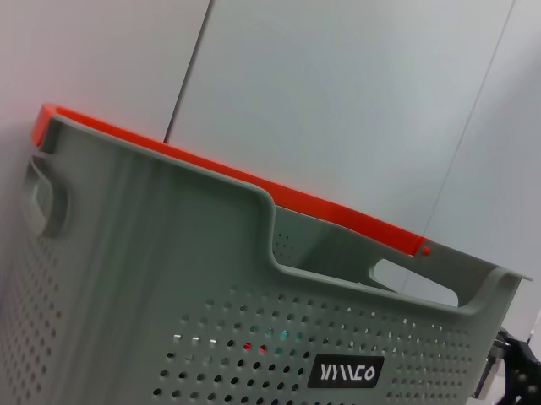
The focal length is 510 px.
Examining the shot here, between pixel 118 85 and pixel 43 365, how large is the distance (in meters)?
0.27

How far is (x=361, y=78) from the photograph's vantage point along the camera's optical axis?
0.61 metres

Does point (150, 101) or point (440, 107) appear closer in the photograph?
point (150, 101)

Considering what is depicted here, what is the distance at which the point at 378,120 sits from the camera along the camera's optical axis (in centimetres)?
63.7

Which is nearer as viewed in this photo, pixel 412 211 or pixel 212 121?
pixel 212 121

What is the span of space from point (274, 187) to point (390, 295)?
0.871 ft

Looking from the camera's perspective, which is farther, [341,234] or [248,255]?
[341,234]

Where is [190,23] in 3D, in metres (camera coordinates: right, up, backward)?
(-0.069, 0.171, -0.483)

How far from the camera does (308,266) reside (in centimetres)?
59.8

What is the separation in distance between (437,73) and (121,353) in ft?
1.86

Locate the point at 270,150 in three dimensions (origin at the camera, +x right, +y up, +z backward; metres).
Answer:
(0.006, 0.061, -0.562)

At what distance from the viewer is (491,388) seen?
2.103 ft

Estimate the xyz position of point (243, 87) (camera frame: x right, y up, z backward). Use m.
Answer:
(-0.022, 0.122, -0.527)

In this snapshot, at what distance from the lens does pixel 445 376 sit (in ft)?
1.25

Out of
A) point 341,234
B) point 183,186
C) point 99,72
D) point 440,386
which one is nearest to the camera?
point 183,186

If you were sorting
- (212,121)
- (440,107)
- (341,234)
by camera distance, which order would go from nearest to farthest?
(212,121) → (341,234) → (440,107)

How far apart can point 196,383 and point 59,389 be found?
6.8 centimetres

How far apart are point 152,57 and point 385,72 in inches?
11.57

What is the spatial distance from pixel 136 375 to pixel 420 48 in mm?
545

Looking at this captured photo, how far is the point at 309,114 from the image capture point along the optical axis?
579 millimetres

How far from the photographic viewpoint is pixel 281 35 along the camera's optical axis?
538 mm

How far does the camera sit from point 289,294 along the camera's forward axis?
0.940 feet

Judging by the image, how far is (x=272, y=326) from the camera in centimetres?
28.7
